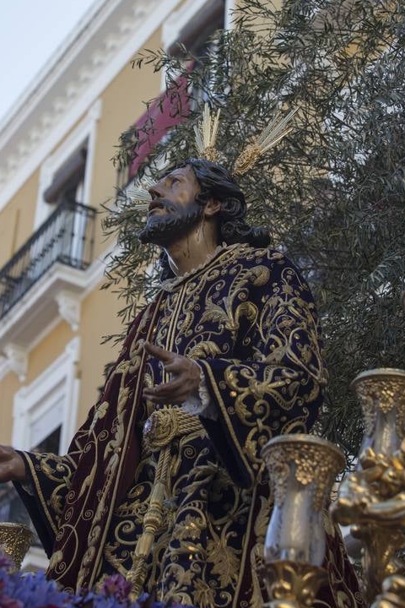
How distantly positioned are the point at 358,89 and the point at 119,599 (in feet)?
14.1

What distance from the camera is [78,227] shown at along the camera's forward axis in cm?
1603

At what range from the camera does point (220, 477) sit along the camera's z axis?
4.13m

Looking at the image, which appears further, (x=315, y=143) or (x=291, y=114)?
(x=315, y=143)

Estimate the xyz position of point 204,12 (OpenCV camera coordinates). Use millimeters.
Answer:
(23, -3080, 15468)

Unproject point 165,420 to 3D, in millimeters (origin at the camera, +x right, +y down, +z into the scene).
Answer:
(-106, 339, 4263)

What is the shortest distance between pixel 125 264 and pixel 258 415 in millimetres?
3441

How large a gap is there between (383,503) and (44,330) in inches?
522

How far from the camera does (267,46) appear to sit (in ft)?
25.3

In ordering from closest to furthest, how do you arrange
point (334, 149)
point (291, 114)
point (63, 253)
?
point (291, 114) < point (334, 149) < point (63, 253)

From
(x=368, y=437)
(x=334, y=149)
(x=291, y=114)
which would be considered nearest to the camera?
(x=368, y=437)

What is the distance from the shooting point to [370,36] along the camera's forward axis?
7.42m

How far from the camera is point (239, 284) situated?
4.55 meters

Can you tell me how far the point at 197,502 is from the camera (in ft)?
13.2

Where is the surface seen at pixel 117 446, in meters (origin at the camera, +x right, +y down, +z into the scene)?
(-0.25, 0.42, 4.31)

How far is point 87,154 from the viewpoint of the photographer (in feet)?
56.2

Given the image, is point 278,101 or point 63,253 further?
point 63,253

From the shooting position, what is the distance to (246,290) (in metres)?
4.53

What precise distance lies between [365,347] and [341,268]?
612mm

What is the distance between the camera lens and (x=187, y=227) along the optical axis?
194 inches

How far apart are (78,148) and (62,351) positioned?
9.82 ft

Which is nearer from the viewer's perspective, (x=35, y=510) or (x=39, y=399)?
(x=35, y=510)

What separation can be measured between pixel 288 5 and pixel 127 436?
3.95 m
